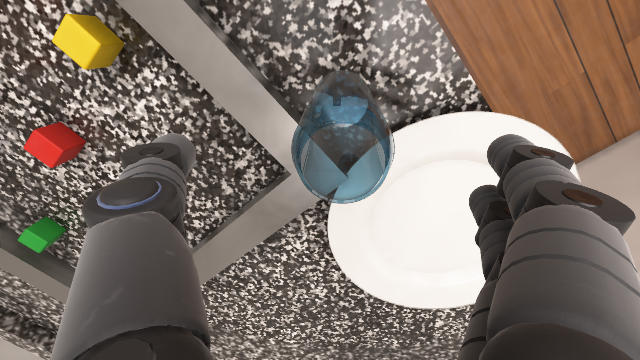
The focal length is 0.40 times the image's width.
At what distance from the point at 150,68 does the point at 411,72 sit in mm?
241

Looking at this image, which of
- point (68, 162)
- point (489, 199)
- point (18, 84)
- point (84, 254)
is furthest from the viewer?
point (68, 162)

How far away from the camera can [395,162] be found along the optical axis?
266 mm

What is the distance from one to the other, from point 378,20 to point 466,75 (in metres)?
0.092

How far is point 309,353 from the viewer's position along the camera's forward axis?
1.485ft

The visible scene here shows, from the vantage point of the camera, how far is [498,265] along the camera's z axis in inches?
3.84

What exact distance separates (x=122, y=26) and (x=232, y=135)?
129 mm

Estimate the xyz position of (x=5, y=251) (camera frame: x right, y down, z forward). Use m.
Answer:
(-0.402, 0.091, 0.346)

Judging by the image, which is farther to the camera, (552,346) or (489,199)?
(489,199)

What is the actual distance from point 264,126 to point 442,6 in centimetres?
105.5

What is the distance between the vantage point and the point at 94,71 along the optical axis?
258 millimetres

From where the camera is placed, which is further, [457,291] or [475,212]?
[457,291]

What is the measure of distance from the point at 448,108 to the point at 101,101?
0.341 meters

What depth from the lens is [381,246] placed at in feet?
1.081

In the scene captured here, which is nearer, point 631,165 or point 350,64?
point 350,64

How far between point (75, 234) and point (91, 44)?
269 millimetres

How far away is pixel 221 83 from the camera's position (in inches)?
9.12

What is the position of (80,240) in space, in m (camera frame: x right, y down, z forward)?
(-0.322, 0.081, 0.363)

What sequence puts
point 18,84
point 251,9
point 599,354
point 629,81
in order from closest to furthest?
point 599,354, point 251,9, point 18,84, point 629,81

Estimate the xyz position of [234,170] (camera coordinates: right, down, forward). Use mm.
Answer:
(-94, -10, 299)

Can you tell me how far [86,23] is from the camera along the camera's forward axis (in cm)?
22.0

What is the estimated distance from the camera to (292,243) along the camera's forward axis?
0.343 m

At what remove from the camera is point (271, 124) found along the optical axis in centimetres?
24.6
